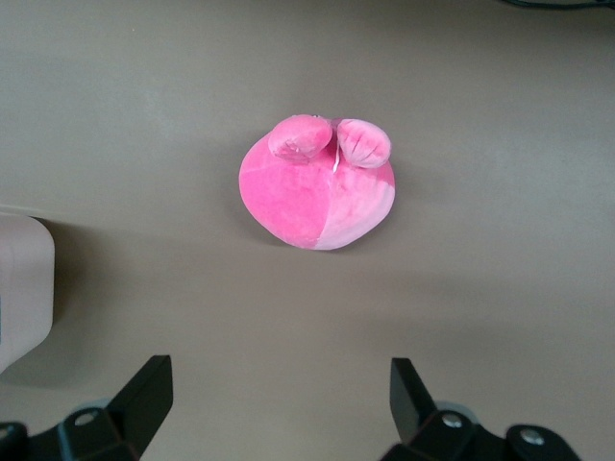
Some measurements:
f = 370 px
| breadth of the toy at (317, 181) | 17.6 cm |
| the toy at (317, 181) distance from lens | 37.5 cm |
